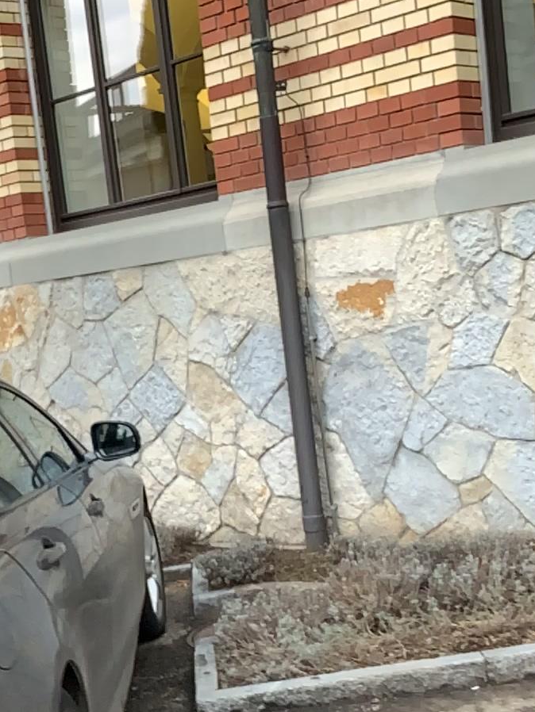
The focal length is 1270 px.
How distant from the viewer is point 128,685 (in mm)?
4704

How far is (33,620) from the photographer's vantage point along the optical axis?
105 inches

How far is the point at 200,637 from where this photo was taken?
4.73 meters

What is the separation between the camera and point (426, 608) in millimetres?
4787
